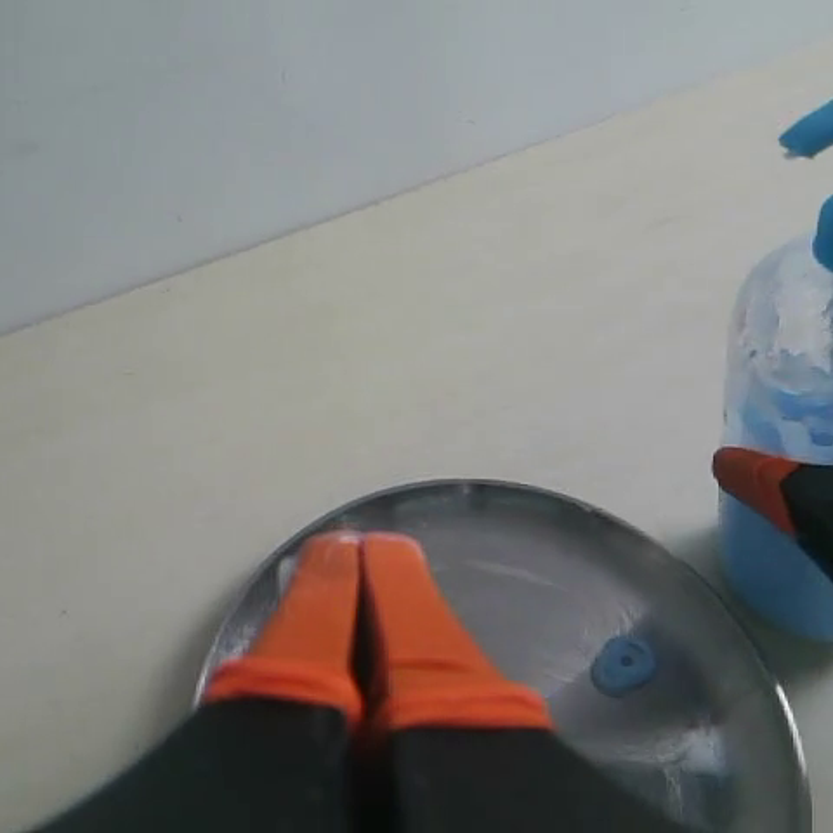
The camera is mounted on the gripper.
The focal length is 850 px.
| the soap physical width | 3 cm. |
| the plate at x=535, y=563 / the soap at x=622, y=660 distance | 6 cm. |
